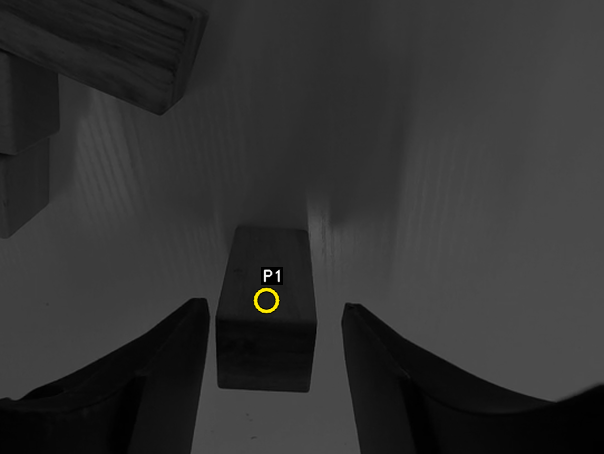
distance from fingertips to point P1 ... 0.7 inches
